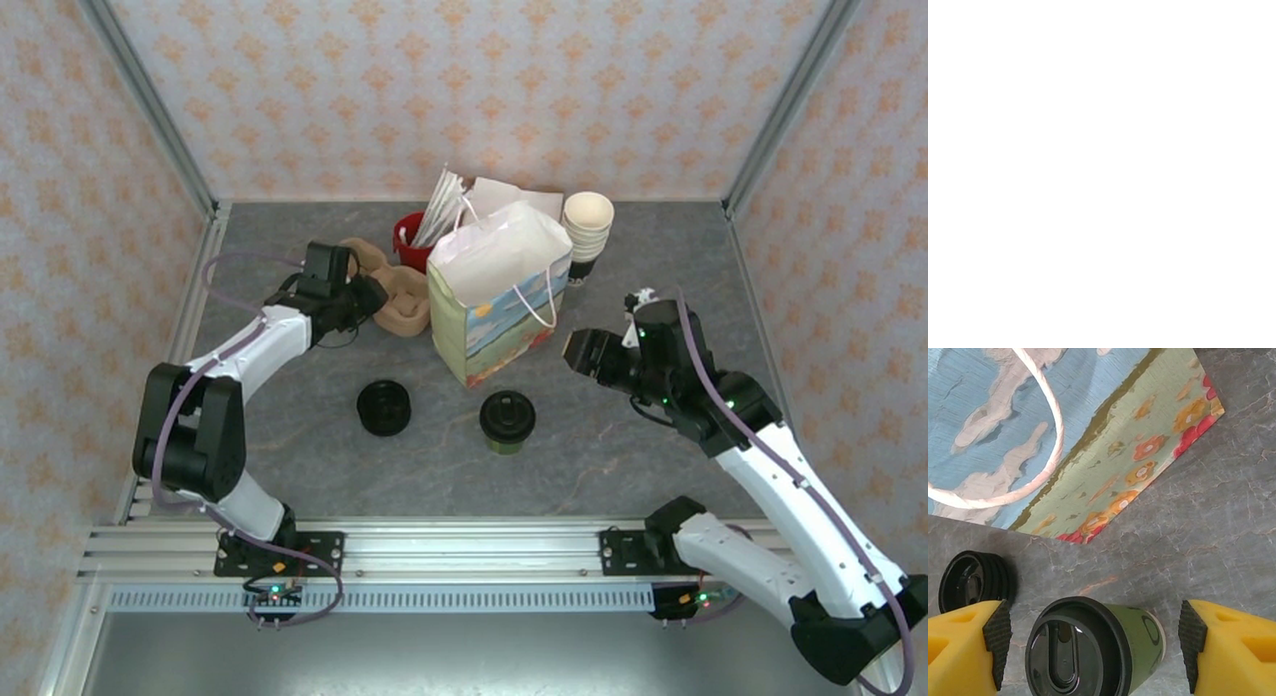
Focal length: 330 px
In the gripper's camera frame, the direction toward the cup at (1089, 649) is down.
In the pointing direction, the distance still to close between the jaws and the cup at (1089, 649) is 84 mm.
